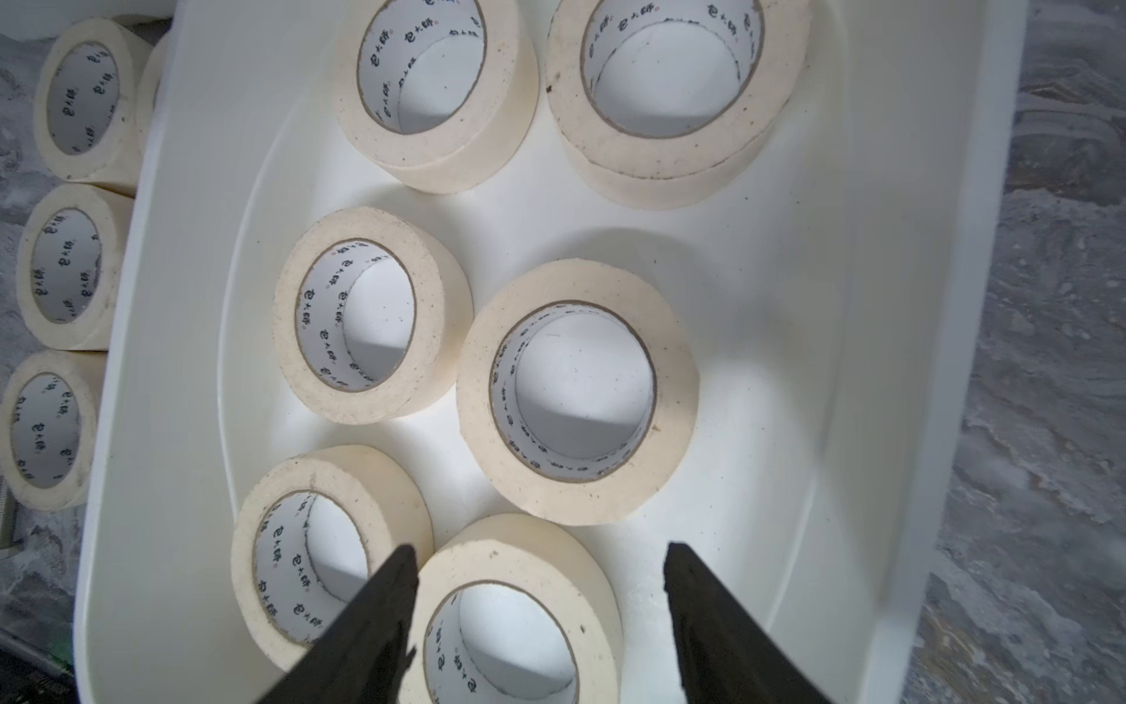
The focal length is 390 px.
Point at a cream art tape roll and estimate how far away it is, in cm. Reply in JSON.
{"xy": [314, 575], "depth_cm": 26.1}
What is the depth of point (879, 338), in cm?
13.3
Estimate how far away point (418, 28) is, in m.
0.248
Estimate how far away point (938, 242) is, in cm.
11.4
